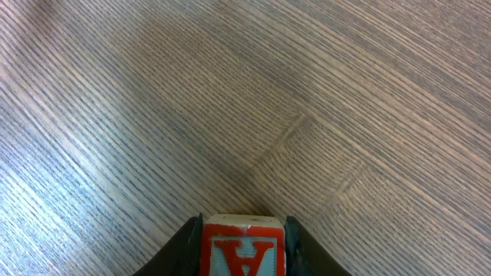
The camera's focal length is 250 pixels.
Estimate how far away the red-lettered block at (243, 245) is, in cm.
8.1
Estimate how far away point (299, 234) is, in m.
0.076
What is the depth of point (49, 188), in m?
0.123
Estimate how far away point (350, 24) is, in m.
0.134
